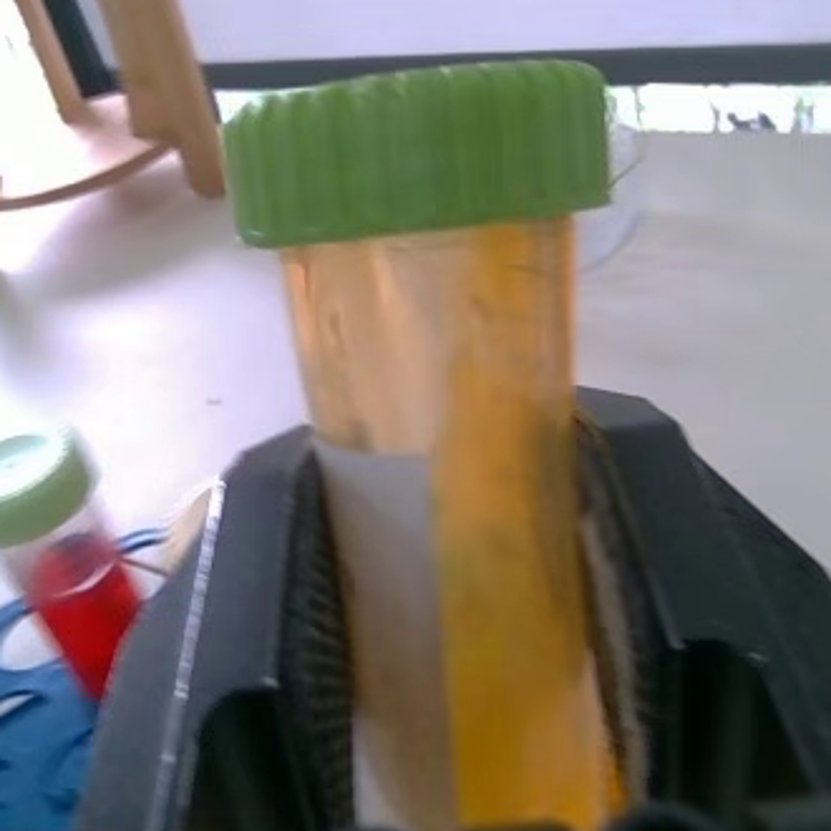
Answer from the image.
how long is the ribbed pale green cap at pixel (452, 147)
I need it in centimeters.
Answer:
3 centimeters
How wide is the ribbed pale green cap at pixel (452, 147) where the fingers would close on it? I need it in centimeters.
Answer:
1 centimeter
